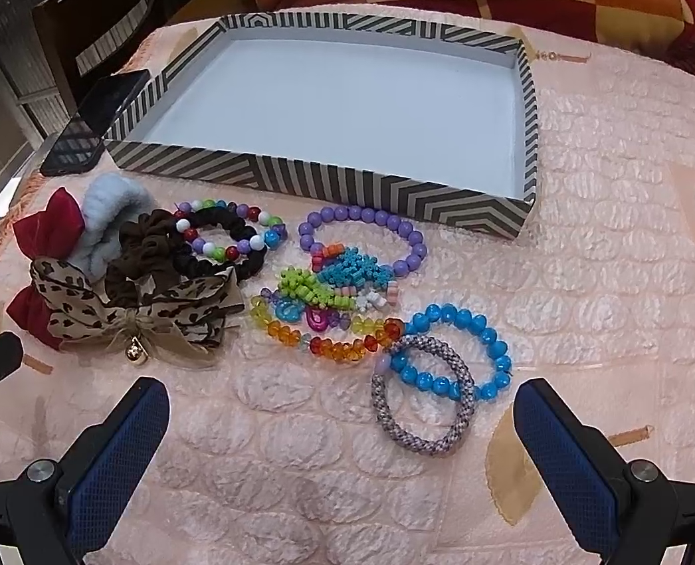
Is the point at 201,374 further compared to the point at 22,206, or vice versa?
the point at 22,206

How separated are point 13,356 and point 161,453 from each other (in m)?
0.094

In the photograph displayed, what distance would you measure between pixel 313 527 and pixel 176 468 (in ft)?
0.257

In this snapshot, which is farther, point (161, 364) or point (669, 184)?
point (669, 184)

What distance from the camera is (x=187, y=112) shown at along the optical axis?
1.106 ft

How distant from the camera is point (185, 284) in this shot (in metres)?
0.212

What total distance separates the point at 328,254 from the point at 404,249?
0.161 feet

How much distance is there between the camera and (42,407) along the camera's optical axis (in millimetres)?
206

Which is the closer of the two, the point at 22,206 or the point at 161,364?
the point at 161,364

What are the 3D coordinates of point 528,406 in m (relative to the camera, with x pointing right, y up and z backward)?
(0.049, -0.034, -0.100)

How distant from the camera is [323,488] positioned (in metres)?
0.184

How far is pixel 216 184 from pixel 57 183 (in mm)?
176

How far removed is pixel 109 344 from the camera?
8.87 inches

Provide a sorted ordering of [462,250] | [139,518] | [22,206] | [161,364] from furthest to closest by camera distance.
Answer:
[22,206] > [462,250] > [161,364] > [139,518]

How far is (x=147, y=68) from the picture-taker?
39.2cm

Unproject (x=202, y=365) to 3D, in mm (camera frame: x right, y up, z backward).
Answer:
(-81, -48, -218)

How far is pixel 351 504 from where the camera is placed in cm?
18.0

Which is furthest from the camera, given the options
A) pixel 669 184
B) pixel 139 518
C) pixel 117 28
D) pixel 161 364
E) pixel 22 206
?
pixel 117 28

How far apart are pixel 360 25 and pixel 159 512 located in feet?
1.432

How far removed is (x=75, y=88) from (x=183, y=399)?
49.6 centimetres

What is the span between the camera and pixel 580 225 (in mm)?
254

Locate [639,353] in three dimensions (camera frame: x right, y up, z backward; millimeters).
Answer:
(181, -46, -205)

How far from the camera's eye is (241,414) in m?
0.204
